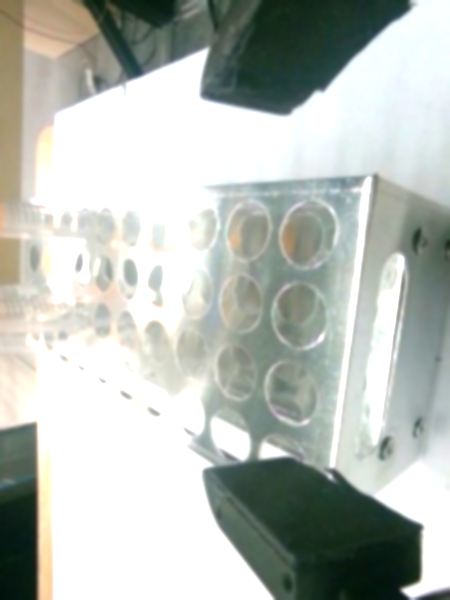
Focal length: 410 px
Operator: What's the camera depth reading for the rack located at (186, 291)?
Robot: Depth: 6.2 inches.
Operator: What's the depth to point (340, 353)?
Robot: Estimated at 4.5 inches.
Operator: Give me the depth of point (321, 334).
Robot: Roughly 4.7 inches from the viewpoint.
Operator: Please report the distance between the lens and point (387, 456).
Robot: 5.6 inches.
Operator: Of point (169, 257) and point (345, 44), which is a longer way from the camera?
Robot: Point (169, 257) is the more distant one.
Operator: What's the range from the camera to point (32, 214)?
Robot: It's 9.1 inches away.
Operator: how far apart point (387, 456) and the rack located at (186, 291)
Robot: That's roughly 3.7 inches.
